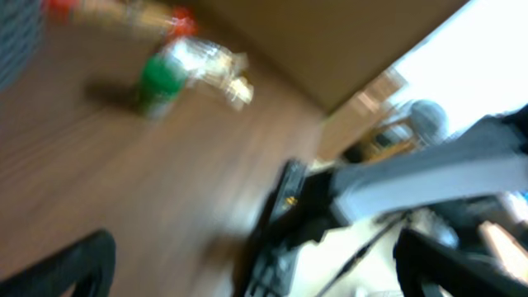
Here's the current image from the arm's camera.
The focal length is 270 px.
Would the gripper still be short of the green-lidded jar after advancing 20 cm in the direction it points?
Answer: yes
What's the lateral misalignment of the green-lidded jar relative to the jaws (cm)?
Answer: left: 15.9 cm
